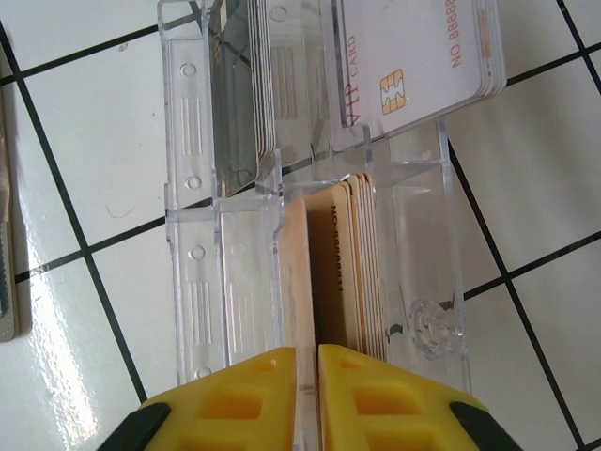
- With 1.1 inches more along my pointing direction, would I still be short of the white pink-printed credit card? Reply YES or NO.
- YES
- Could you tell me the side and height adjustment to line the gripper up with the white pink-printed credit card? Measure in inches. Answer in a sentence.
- Correction is 1.1 inches to the right and 2.7 inches up.
